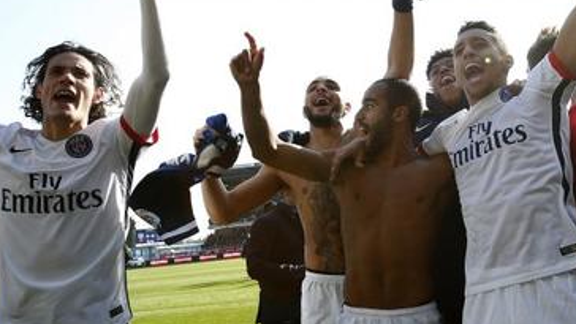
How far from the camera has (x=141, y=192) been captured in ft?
10.7

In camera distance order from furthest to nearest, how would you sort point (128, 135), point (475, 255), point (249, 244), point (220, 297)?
point (220, 297), point (249, 244), point (128, 135), point (475, 255)

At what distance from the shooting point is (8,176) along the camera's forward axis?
123 inches

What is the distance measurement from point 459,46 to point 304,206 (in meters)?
1.68

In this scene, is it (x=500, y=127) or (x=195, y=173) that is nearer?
(x=500, y=127)

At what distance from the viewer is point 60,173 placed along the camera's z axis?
10.1 ft

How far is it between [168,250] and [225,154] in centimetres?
7488

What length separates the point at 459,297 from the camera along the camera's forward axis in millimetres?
2987

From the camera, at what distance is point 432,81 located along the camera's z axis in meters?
4.13

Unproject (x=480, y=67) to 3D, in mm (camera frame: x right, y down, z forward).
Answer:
(887, -437, 2899)

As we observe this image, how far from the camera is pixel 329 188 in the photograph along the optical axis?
166 inches

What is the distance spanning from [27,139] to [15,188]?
0.27m

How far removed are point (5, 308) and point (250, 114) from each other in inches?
52.1

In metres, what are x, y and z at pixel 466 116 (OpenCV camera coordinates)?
(0.84, -0.21, 2.97)

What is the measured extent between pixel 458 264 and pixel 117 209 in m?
1.61

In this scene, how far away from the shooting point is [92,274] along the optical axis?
9.83 feet

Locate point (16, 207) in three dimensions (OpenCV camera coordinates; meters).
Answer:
(-1.17, 0.19, 3.08)

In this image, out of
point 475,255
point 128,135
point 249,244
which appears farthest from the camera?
point 249,244

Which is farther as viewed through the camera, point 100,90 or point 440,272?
point 100,90

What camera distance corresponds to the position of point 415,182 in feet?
9.86

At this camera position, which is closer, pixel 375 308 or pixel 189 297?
pixel 375 308

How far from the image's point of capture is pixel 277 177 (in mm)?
4211

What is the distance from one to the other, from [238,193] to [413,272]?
1.52 m
